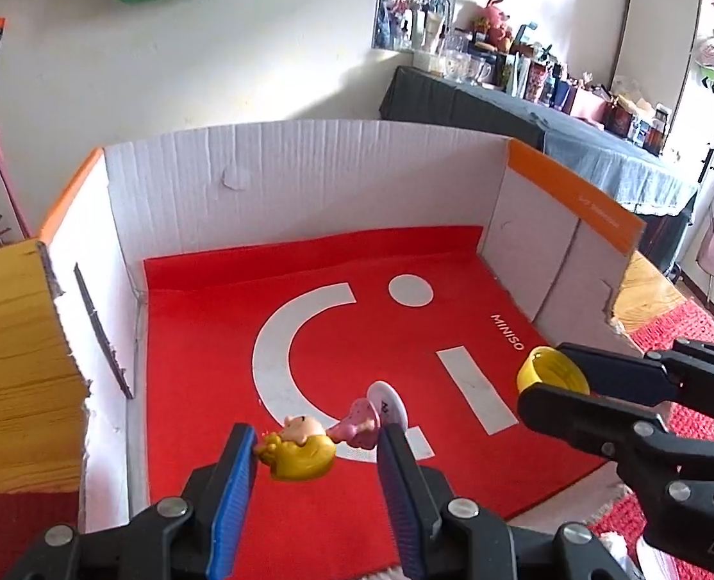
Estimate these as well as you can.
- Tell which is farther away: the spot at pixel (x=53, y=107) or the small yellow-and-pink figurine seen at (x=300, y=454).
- The spot at pixel (x=53, y=107).
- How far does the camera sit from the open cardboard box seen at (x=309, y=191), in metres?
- 0.248 m.
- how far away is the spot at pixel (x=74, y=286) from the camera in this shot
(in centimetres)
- 12.6 cm.
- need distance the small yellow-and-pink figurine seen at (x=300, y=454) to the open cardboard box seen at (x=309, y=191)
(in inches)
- 7.2 in.
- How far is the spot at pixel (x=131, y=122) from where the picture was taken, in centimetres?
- 98.2 cm.
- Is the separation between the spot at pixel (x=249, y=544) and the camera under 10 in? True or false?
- True.
